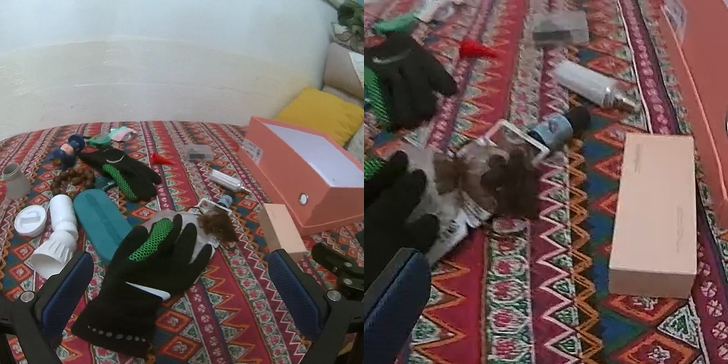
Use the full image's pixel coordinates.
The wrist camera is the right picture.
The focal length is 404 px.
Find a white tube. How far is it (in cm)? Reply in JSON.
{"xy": [593, 86], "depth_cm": 40.3}
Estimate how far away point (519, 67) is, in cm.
46.6
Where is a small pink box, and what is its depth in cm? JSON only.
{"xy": [659, 210], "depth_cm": 26.1}
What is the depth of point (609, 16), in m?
0.562
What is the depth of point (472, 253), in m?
0.280
